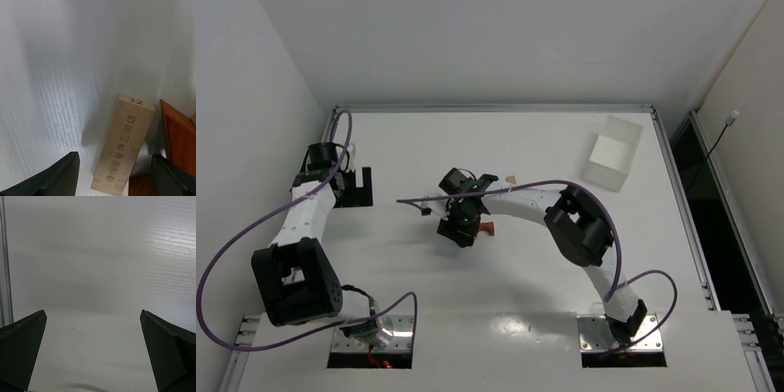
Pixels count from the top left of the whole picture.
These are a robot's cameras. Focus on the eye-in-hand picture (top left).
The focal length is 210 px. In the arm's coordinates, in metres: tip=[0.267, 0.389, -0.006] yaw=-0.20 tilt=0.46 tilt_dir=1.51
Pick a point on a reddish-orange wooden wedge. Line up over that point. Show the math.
Reddish-orange wooden wedge: at (185, 139)
Where the gripper would land: (113, 158)
Error right in the image ≈ 0.043 m
Error up in the image ≈ 0.026 m
Image right, in the arm's axes = (cos(yaw), sin(yaw)) = (cos(-0.20), sin(-0.20)) = (0.980, -0.199)
Image up, in the arm's axes = (-sin(yaw), cos(yaw)) = (0.199, 0.980)
Move = error right · image right + error up · image up = 0.043 · (0.980, -0.199) + 0.026 · (0.199, 0.980) = (0.047, 0.017) m
Target = tip + move = (0.267, 0.389) + (0.047, 0.017) = (0.314, 0.406) m
Distance to move = √(0.047² + 0.017²) = 0.050 m
Already lined up (within 0.02 m)? 0.050 ≥ 0.02, so no
